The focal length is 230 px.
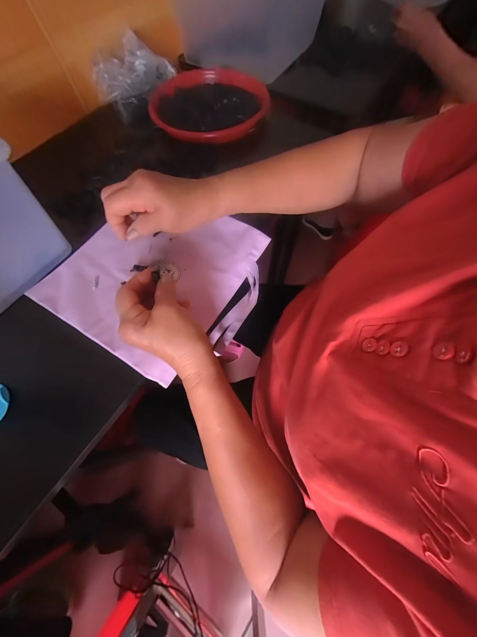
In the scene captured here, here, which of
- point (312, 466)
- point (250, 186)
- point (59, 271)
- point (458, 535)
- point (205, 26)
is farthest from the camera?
point (205, 26)

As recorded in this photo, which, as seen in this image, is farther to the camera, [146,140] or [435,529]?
[146,140]

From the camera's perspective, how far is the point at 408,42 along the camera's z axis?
57.0 cm

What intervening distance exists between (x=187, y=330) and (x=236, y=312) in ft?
0.644

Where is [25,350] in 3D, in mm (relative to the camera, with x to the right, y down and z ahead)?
(-442, 66, 476)

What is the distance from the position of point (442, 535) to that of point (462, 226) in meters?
0.200

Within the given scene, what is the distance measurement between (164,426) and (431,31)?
47.35 inches

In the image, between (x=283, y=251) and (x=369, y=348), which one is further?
(x=283, y=251)

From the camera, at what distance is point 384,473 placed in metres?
0.146

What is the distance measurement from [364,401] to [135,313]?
0.217m

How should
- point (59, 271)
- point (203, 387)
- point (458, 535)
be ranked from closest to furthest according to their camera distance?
point (458, 535), point (203, 387), point (59, 271)

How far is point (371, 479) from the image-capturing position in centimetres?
15.1

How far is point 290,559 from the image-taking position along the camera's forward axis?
8.19 inches

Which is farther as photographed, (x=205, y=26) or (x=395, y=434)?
(x=205, y=26)

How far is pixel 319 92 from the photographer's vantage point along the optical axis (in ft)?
1.875

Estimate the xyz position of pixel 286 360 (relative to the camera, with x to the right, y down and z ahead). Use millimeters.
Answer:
(60, 52, 283)

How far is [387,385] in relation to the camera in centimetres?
16.5

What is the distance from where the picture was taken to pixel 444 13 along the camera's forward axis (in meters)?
0.730

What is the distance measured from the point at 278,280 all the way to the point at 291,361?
33.0cm

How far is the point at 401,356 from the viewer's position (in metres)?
0.172

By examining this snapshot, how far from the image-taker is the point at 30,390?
461mm

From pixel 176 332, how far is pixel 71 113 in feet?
1.930

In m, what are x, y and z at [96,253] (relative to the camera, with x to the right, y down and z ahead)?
(-0.217, -0.099, 0.351)
